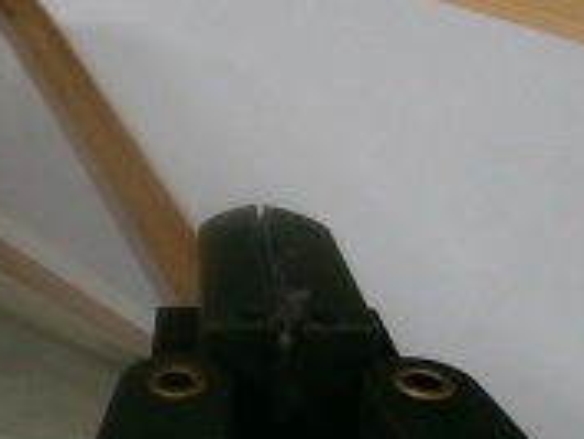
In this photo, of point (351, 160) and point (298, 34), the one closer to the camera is point (351, 160).
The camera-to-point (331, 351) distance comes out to 8 centimeters.
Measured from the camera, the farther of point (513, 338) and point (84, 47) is point (84, 47).
